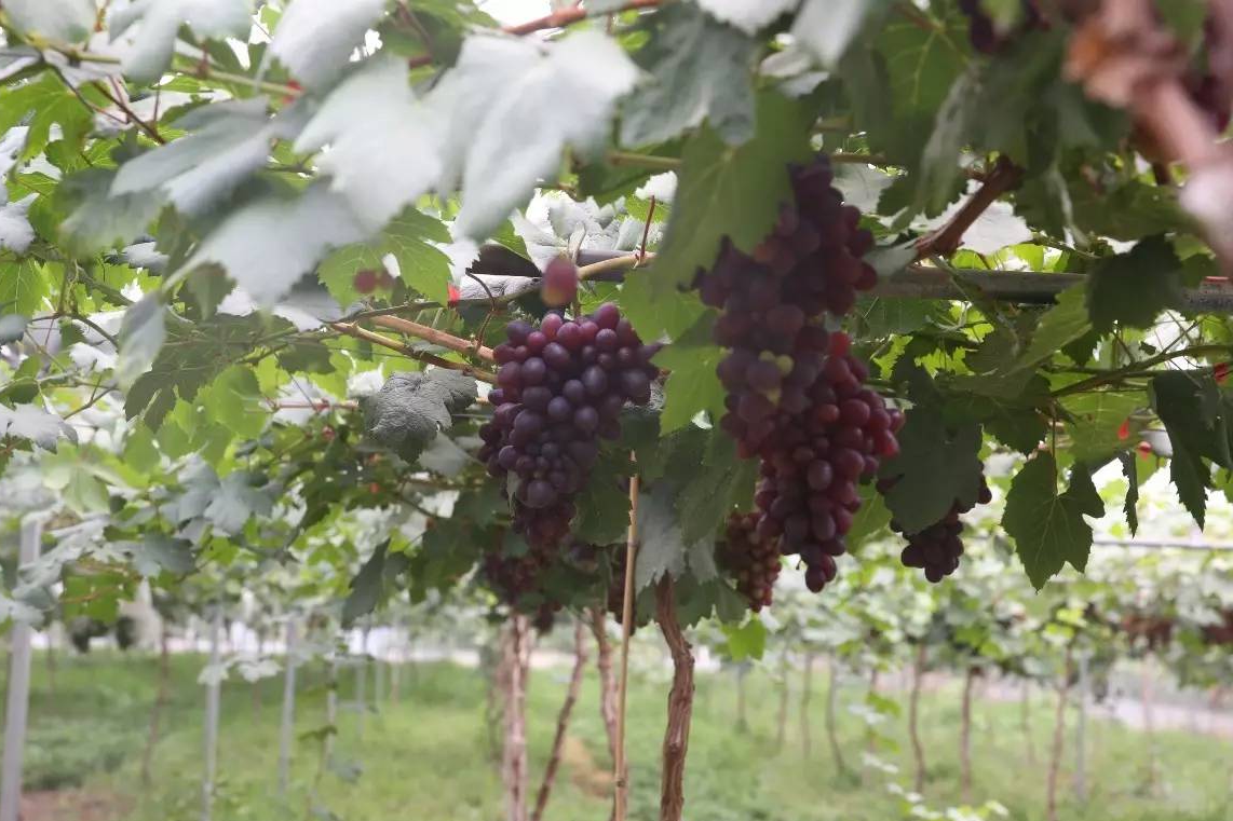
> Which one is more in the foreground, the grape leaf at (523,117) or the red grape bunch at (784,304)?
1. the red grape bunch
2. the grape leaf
2. the grape leaf
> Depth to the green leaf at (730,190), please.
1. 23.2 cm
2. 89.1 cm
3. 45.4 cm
2. 89.1 cm
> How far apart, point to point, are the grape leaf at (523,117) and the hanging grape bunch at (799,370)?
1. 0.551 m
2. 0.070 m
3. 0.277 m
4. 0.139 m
3. 0.277 m
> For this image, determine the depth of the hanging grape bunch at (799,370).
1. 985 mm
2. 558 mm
1. 985 mm
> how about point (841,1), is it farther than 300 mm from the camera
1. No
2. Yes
2. Yes
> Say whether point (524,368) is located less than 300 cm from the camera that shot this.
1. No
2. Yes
2. Yes
